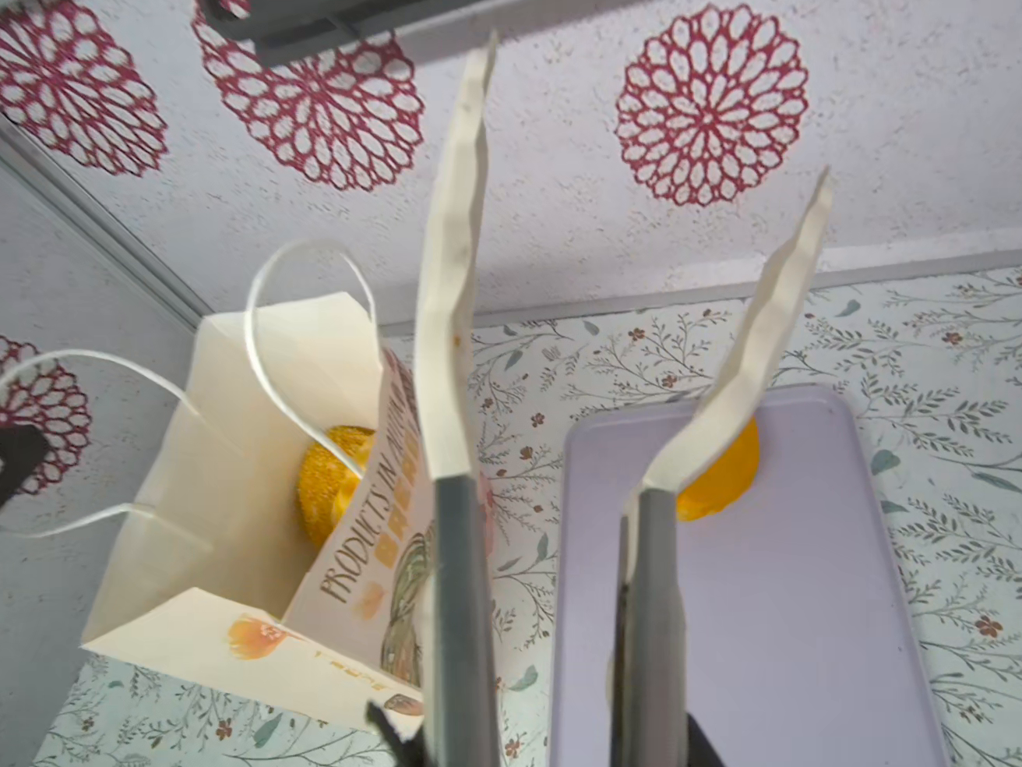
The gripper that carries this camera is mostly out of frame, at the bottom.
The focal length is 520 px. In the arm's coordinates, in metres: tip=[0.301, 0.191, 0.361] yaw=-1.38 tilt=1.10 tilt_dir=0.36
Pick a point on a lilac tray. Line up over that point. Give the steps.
Lilac tray: pixel (808, 691)
Spot straight below the gripper: (556, 743)
Gap right in the picture ≈ 0.078 m
Gap up in the picture ≈ 0.064 m
Picture right, in the arm's axes = (cos(yaw), sin(yaw)) = (cos(-1.38), sin(-1.38)) = (0.190, -0.982)
Picture up, in the arm's axes = (-sin(yaw), cos(yaw)) = (0.982, 0.190)
Move = gap right * picture right + gap up * picture up = 0.078 * (0.190, -0.982) + 0.064 * (0.982, 0.190) = (0.078, -0.064) m
Goal = tip + move = (0.301, 0.191) + (0.078, -0.064) = (0.379, 0.127) m
Length of the move = sqrt(0.078^2 + (-0.064)^2) = 0.101 m
Already lined up (within 0.02 m)? 0.101 >= 0.02, so no
